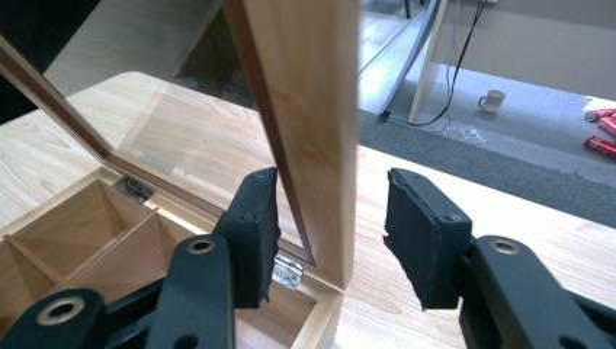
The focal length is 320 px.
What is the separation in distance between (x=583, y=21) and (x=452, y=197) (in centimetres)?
125.0

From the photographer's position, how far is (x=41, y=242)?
237 millimetres

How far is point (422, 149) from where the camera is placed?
149.5 centimetres

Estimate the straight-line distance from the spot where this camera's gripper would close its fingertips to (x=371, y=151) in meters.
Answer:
0.309

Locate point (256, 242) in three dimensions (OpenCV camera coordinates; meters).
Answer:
(-0.012, 0.016, 0.074)

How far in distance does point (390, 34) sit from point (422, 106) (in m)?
1.201

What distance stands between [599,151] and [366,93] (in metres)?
1.176

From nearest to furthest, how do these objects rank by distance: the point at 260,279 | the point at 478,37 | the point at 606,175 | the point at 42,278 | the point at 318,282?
the point at 260,279
the point at 318,282
the point at 42,278
the point at 478,37
the point at 606,175

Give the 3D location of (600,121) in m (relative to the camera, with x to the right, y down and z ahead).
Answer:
(1.586, -0.285, 1.696)

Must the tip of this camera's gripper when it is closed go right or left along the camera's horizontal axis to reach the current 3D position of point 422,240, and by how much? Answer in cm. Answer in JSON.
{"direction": "right", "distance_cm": 2.0}

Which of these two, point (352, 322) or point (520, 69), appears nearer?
point (352, 322)

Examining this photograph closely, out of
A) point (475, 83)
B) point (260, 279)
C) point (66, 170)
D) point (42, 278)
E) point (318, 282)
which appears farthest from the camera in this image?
point (475, 83)

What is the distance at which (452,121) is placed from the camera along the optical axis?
5.483 feet

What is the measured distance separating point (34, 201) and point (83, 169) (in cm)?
5.8

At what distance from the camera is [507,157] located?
146.3 centimetres

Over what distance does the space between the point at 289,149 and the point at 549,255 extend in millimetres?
323

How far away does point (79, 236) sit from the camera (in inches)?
10.34

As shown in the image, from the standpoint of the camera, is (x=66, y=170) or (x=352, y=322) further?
(x=66, y=170)

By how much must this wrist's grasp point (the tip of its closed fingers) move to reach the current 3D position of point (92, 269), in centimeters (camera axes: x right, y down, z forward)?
(-14.8, 5.5, 9.1)

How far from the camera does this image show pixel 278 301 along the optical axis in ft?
0.704

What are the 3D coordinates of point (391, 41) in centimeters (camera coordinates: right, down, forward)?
(66.4, -104.6, 248.2)

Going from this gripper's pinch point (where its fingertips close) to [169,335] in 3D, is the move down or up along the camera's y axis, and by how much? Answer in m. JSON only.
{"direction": "down", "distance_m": 0.018}

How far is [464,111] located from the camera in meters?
1.754

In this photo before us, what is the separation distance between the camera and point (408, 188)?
0.296 feet

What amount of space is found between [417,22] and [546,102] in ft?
4.606

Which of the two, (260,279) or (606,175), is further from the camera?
(606,175)

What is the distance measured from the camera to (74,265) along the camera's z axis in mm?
269
